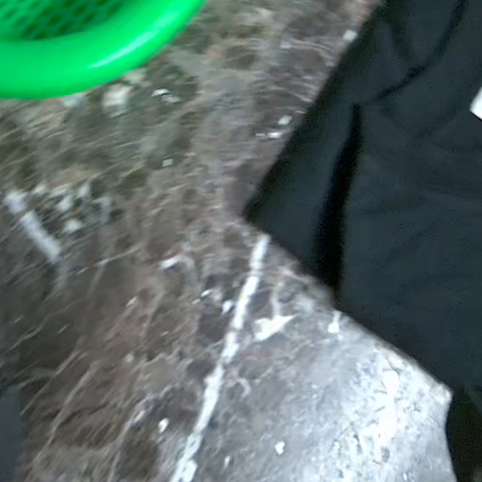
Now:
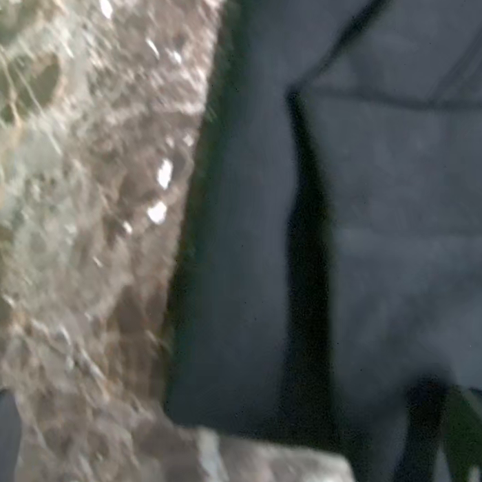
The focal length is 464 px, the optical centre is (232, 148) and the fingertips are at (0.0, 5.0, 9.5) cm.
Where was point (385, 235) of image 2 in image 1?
[381, 168]
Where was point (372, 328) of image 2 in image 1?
[364, 203]
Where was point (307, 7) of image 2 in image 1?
[371, 77]
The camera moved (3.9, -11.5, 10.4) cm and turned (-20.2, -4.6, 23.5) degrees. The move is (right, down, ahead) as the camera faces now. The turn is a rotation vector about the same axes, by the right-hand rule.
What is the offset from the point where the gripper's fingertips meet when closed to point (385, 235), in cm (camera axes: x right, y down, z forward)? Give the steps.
Same point in image 1: (381, 168)
Lens distortion: small
Without the rotation = (381, 168) rotated by (20.2, 4.6, -23.5) degrees = (395, -76)
Parallax in y = -76 - 235 = -311 px
Pixels from centre = -76 - 148 = -224 px
Depth = (focal length * move down - pixels from centre * move ahead) / parallax = (464 * (-11.5) - (-224) * 10.4) / (-311) = (-5336 - (-2329.6)) / (-311) = -3006.4 / (-311) = 9.7 cm
Right of the camera = (x - centre x) * depth / focal length = (385 - 232) * 9.7 / 464 = 3.2 cm
Down from the camera = (y - centre y) * depth / focal length = (235 - 148) * 9.7 / 464 = 1.8 cm
From the fingertips = (right, down, depth) - fingertips = (3.2, 1.8, 9.7) - (0.0, 5.0, 9.5) = (3.2, -3.2, 0.2) cm
Is that point where the fingertips would close? no
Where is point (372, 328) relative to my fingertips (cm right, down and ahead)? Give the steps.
Same point in image 1: (364, 203)
Lens distortion: small
Without the rotation = (364, 203) rotated by (20.2, 4.6, -23.5) degrees = (388, -30)
Parallax in y = -30 - 328 = -358 px
Pixels from centre = -30 - 148 = -178 px
Depth = (focal length * move down - pixels from centre * move ahead) / parallax = (464 * (-11.5) - (-178) * 10.4) / (-358) = (-5336 - (-1851.2)) / (-358) = -3484.8 / (-358) = 9.7 cm
Right of the camera: about 2.9 cm
Down from the camera: about 3.6 cm
From the fingertips = (right, down, depth) - fingertips = (2.9, 3.6, 9.7) - (0.0, 5.0, 9.5) = (2.9, -1.4, 0.2) cm
Is that point where the fingertips would close? maybe
